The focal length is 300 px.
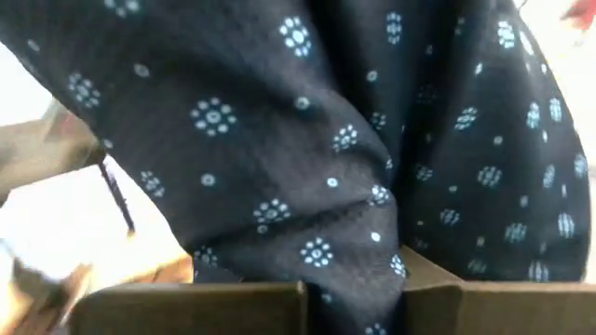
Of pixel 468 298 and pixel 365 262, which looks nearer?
pixel 468 298

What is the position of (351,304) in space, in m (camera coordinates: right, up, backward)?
(0.009, -0.024, -0.054)

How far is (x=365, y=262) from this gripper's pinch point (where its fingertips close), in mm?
49

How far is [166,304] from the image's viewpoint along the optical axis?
3.4 centimetres

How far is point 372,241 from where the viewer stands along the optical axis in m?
0.06

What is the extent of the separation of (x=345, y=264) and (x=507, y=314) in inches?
1.15

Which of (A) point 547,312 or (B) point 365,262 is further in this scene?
(B) point 365,262

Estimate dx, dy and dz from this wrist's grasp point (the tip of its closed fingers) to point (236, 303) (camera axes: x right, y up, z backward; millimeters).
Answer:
(-18, 3, 75)

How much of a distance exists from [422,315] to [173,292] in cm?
3.5

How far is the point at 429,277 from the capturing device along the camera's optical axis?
5.9 centimetres

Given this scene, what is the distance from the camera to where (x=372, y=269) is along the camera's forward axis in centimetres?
5.9

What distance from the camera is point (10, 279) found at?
49.5cm

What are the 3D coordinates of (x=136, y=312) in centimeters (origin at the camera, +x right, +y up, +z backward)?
(-1.9, -1.7, -3.5)

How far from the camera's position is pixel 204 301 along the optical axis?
1.34 inches

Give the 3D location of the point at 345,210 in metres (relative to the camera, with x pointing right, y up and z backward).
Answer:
(0.009, -0.009, -0.064)

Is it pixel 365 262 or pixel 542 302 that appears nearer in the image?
pixel 542 302

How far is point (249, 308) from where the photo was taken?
1.35 inches

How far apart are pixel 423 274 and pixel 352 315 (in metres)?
0.02

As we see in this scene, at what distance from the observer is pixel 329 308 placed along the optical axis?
2.14 inches

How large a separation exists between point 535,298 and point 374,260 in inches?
1.15

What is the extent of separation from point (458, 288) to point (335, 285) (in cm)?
2.4

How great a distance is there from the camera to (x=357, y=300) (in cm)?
5.4
